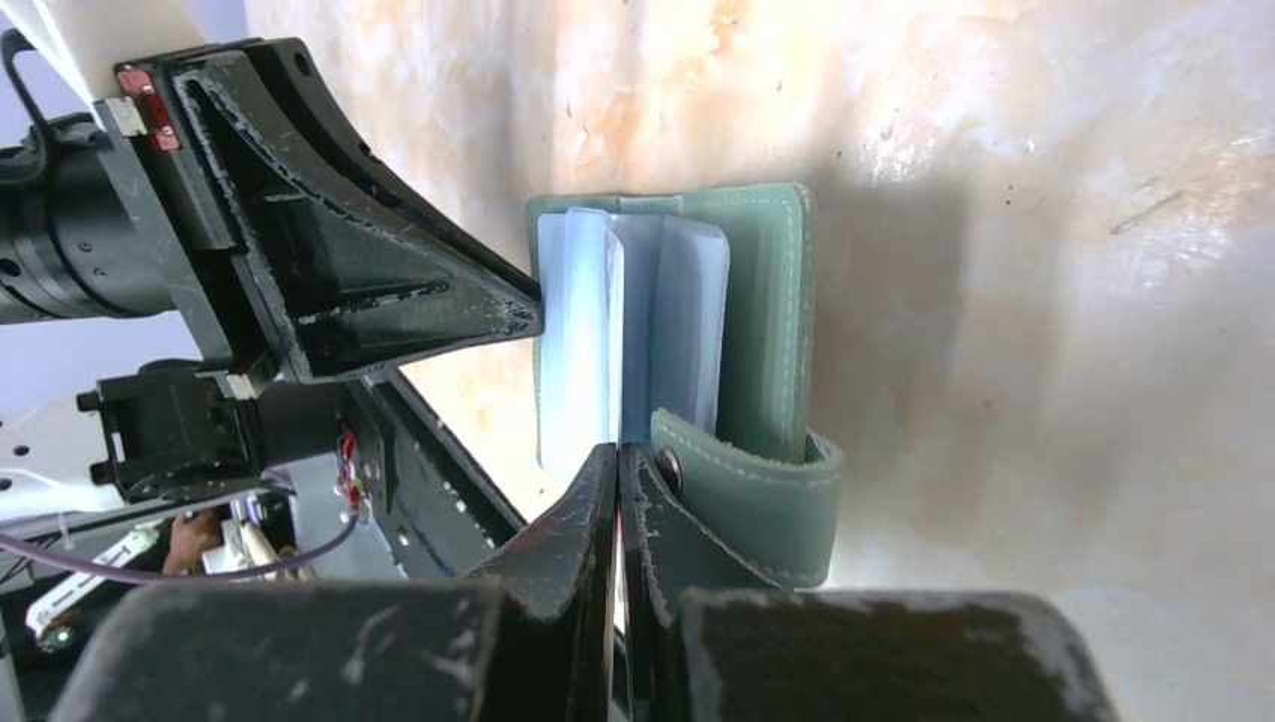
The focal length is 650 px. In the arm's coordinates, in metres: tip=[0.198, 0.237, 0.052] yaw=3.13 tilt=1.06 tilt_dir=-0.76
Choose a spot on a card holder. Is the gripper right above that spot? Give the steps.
Card holder: pixel (776, 507)
Where the gripper would land: (745, 421)
Offset right in the picture ≈ 0.047 m
Offset up in the picture ≈ 0.005 m, after correcting for the viewing angle (in raw pixels, the point is below the landing spot)
Picture right, in the arm's axes = (cos(yaw), sin(yaw)) = (cos(3.13), sin(3.13)) = (-1.000, 0.012)
Picture up, in the arm's axes = (-sin(yaw), cos(yaw)) = (-0.012, -1.000)
Move = offset right × picture right + offset up × picture up = 0.047 × (-1.000, 0.012) + 0.005 × (-0.012, -1.000) = (-0.047, -0.004) m
Goal = tip + move = (0.198, 0.237) + (-0.047, -0.004) = (0.151, 0.233) m
Length of the move = √((-0.047)² + (-0.004)²) = 0.047 m
Lined up (within 0.02 m)? 0.047 ≥ 0.02, so no
